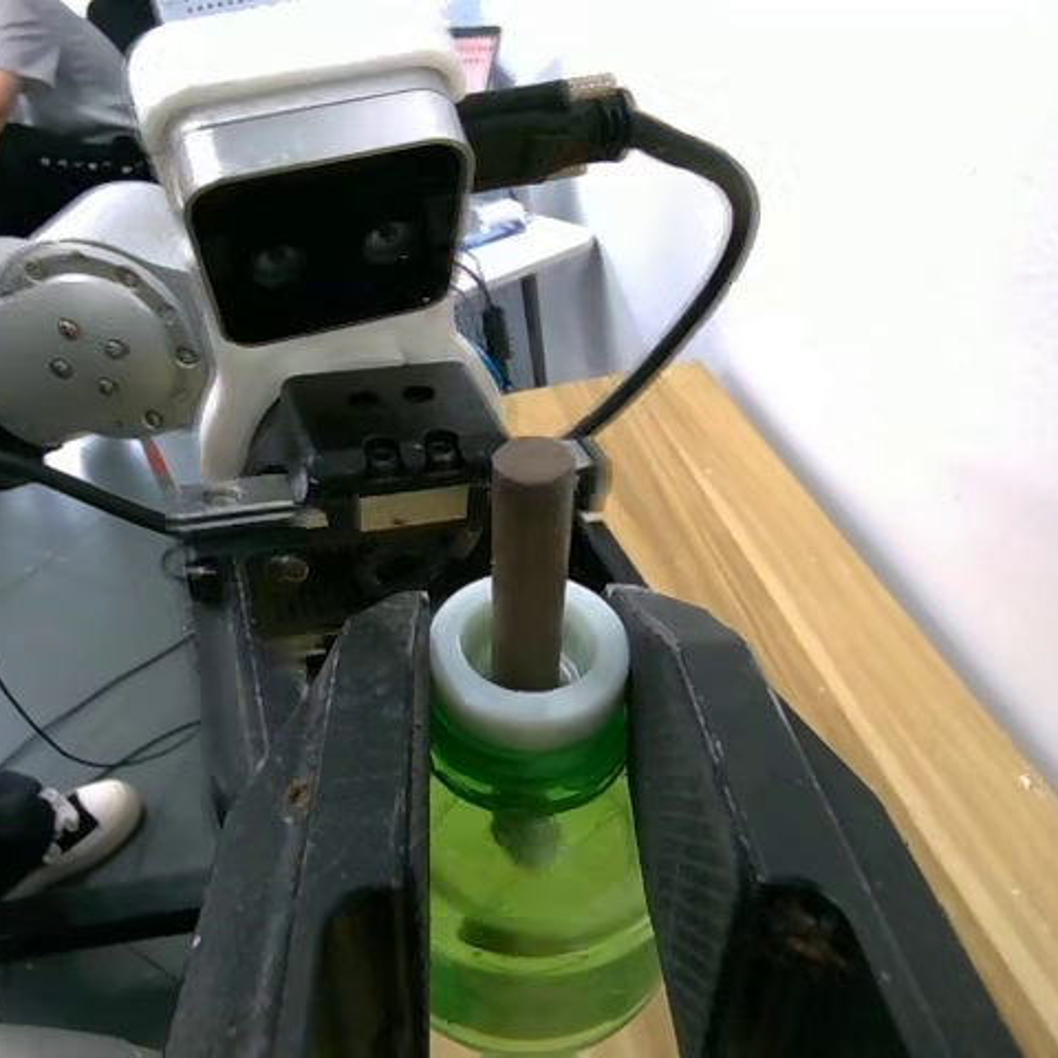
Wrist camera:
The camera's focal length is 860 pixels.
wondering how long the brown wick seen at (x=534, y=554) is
Tip to tip, the brown wick seen at (x=534, y=554) measures about 0.025 m.
